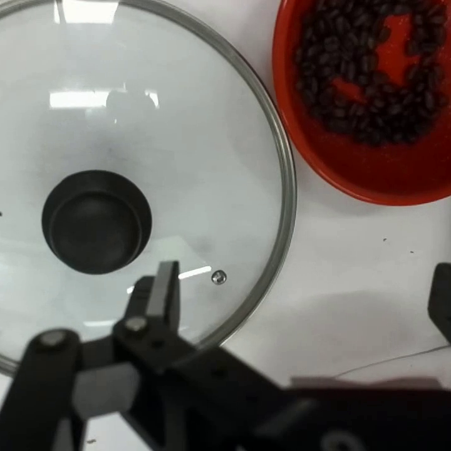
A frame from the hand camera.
### In cm, what is the displacement from the camera's optical center to the black knob? Use the axes x right, y down, z forward.
(-6.1, -0.6, 23.0)

### From the gripper camera's point of view, where exactly is the lid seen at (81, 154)? Please answer with x, y, z in cm using the axes x right, y down, z forward.
(-8.0, -4.3, 27.0)

